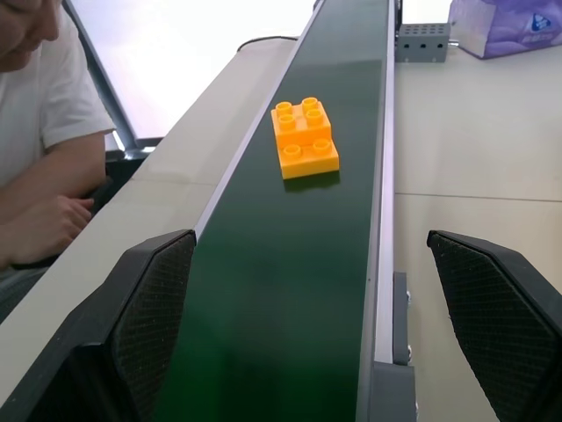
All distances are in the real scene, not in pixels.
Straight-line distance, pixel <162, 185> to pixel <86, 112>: 0.38 metres.
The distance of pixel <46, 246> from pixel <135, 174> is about 0.17 metres.
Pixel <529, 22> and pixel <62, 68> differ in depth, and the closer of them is pixel <529, 22>.
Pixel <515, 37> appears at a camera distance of 0.41 metres.
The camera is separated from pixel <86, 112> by 0.61 metres.
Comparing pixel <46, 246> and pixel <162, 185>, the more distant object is pixel <46, 246>.
